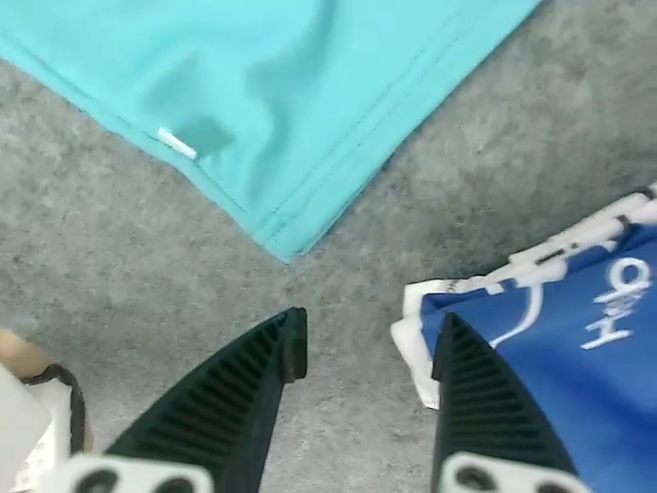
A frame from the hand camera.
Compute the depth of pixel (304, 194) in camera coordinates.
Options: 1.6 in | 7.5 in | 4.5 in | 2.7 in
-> 7.5 in
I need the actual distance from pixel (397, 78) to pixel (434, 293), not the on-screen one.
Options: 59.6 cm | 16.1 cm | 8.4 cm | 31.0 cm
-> 8.4 cm
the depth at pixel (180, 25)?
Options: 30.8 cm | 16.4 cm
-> 16.4 cm
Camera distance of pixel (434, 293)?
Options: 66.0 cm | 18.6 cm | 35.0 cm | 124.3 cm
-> 18.6 cm
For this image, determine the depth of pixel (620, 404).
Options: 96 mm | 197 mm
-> 197 mm
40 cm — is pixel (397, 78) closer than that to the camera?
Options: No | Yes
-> Yes
